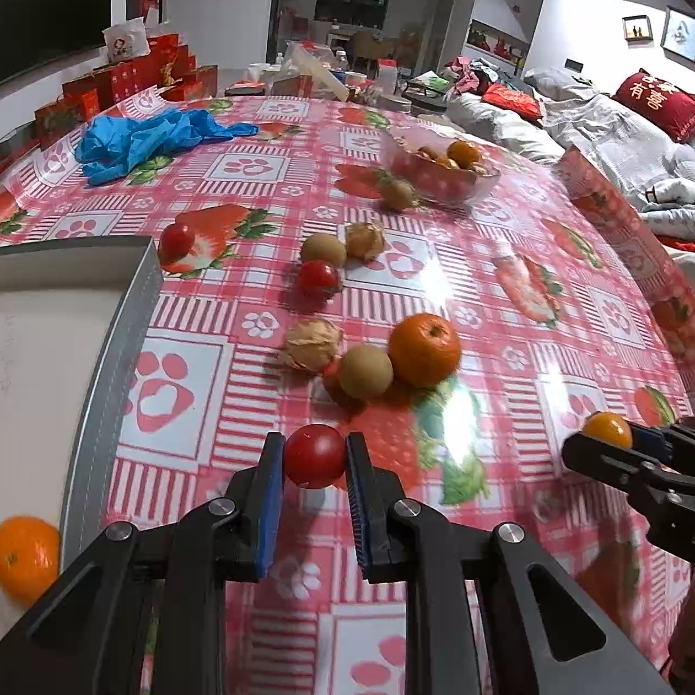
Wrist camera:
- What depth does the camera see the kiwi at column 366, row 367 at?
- 14.8 centimeters
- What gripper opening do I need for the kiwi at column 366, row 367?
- 2.5 centimeters
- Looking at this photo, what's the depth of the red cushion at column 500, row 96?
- 151.2 centimeters
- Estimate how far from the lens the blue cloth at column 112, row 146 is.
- 28.1 centimeters
